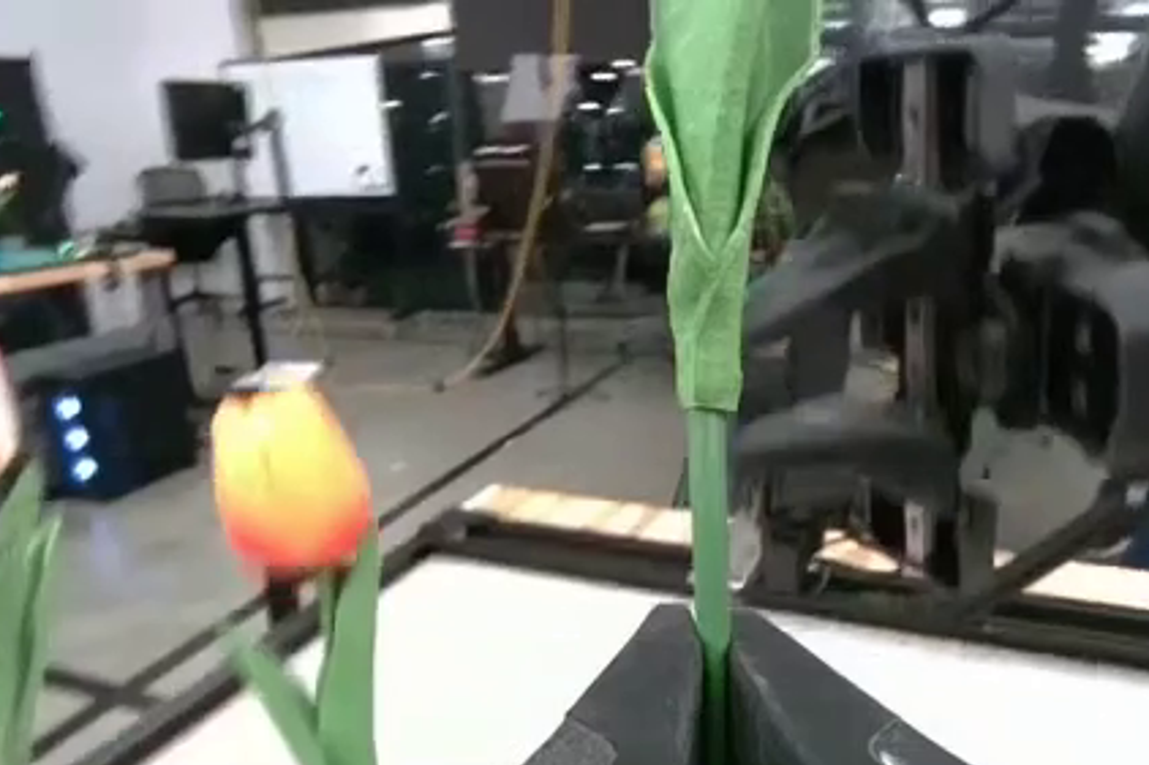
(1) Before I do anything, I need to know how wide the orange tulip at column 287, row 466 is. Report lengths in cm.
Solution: approximately 3.5 cm
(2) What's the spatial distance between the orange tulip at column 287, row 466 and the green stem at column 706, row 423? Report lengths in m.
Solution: approximately 0.150 m
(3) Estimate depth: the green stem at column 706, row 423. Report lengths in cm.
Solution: approximately 9.7 cm
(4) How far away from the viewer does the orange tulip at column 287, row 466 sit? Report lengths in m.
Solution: approximately 0.216 m
